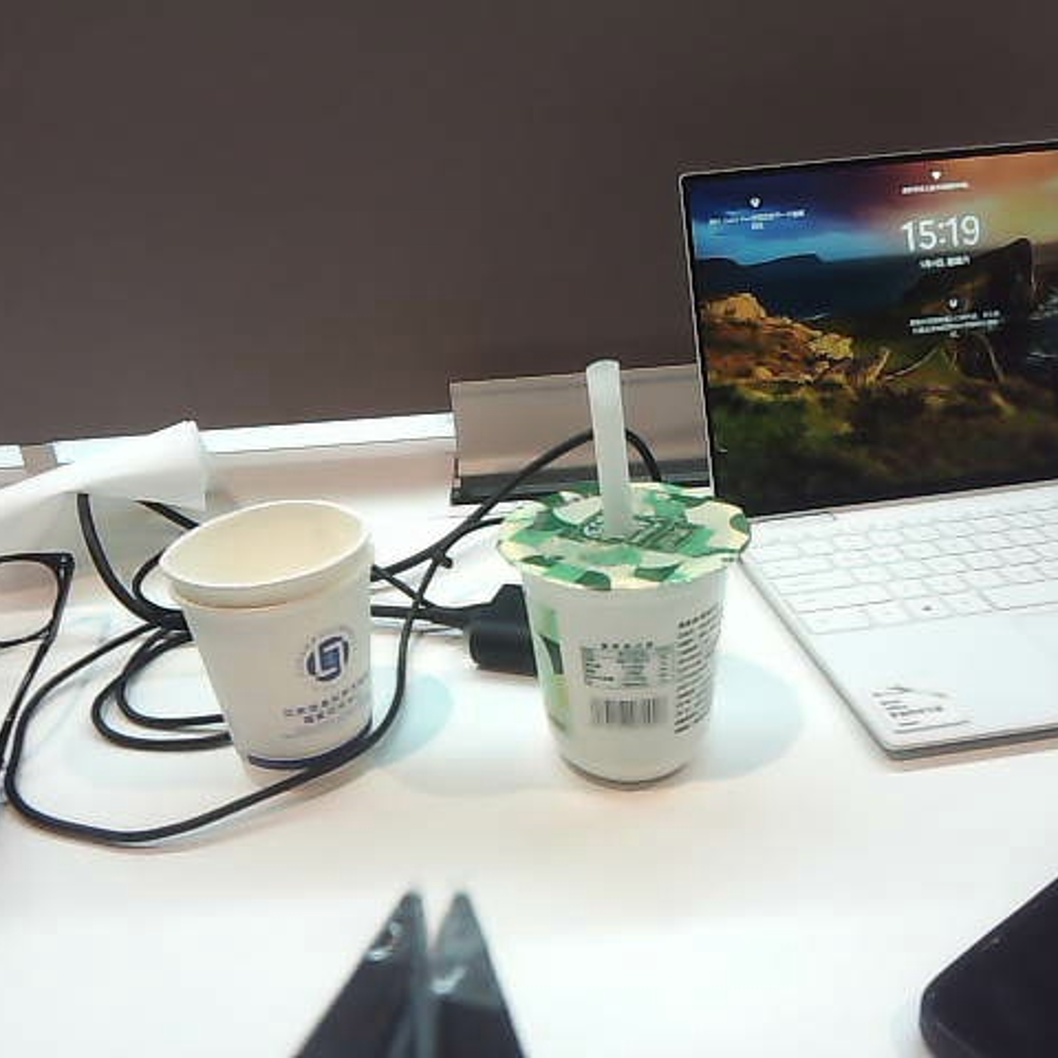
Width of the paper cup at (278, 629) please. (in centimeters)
The breadth of the paper cup at (278, 629) is about 6.4 cm.

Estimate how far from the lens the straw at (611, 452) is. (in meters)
The straw at (611, 452) has a depth from the camera of 0.342 m.

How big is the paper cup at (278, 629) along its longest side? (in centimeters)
Based on the photo, the length of the paper cup at (278, 629) is estimated at 9.9 cm.

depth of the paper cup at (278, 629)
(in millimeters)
Relative to the camera, the paper cup at (278, 629) sits at a depth of 352 mm.

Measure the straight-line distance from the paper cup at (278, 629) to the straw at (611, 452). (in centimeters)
The distance from the paper cup at (278, 629) to the straw at (611, 452) is 13.2 cm.

